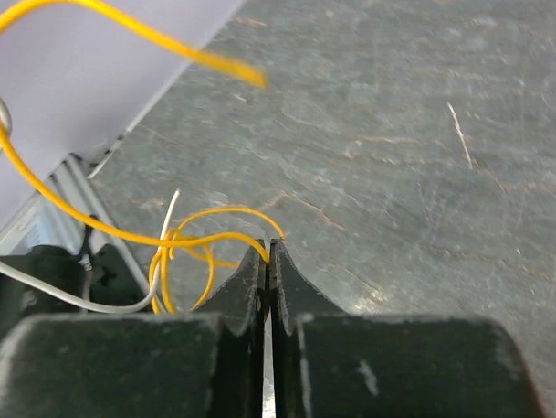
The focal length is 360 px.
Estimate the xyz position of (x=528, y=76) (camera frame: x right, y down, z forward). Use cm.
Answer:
(21.4, -11.3, 30.5)

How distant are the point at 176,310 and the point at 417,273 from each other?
23.6cm

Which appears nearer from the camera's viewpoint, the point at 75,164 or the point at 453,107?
the point at 453,107

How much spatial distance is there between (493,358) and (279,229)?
0.319 m

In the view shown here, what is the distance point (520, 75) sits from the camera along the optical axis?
12.11 inches

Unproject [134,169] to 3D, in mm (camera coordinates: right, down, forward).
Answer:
(-193, -53, 475)

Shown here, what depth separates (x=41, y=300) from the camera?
26.2cm

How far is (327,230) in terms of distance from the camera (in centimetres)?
32.9

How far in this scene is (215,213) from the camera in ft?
1.282

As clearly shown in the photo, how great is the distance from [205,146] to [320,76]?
0.519 ft

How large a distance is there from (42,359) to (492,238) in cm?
30.3

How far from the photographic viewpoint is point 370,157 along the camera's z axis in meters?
0.338

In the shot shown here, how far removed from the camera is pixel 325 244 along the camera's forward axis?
325mm

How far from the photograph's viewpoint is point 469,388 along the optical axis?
30 millimetres

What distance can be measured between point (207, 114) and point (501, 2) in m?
0.335

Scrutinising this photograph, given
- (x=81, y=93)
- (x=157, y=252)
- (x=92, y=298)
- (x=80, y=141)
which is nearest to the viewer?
(x=92, y=298)

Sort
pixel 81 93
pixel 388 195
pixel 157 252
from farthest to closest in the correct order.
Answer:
pixel 81 93 → pixel 157 252 → pixel 388 195

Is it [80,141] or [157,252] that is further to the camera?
[80,141]

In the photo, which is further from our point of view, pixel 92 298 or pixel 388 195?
pixel 92 298

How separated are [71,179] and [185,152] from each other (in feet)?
0.694

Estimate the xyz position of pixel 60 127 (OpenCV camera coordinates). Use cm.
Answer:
(-32.5, -12.2, 52.4)

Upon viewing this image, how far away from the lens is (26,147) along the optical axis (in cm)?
51.0

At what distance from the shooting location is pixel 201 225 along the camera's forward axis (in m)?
0.392
